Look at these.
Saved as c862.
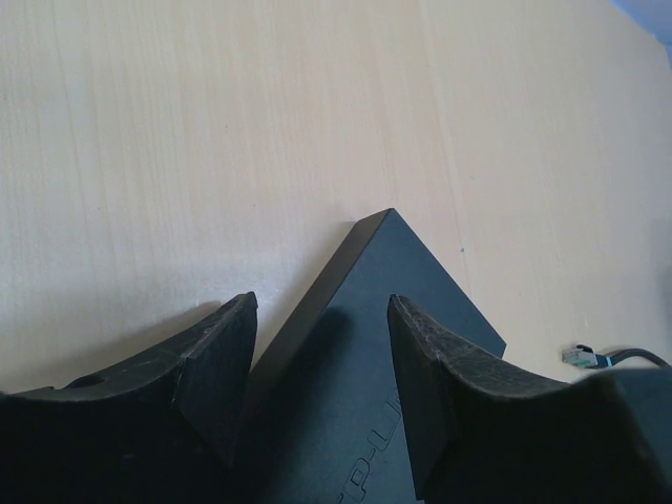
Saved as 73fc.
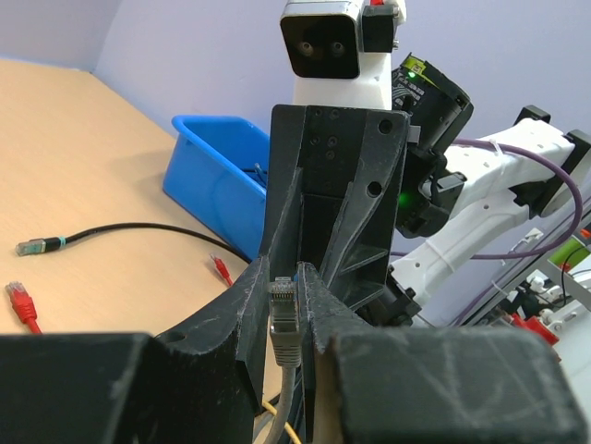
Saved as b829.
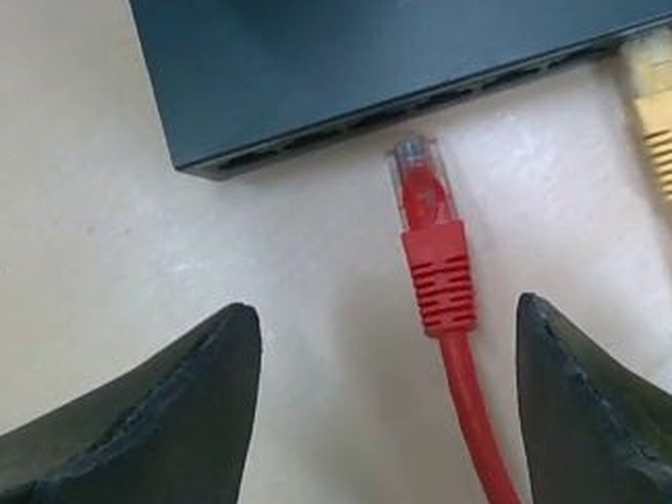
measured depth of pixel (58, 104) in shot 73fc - 62.8 cm
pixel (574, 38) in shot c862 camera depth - 41.7 cm
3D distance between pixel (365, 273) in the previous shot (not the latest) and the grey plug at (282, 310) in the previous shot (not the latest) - 8.3 cm
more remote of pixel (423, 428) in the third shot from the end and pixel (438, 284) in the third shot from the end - pixel (438, 284) in the third shot from the end
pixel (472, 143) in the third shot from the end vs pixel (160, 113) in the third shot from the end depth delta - 11.8 cm
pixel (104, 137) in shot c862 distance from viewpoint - 14.0 cm
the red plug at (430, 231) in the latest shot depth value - 17.5 cm
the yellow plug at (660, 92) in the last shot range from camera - 16.4 cm
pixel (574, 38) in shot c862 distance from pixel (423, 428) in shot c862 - 47.2 cm
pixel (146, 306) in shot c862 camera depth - 13.8 cm
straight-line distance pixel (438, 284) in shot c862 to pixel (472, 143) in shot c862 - 12.7 cm
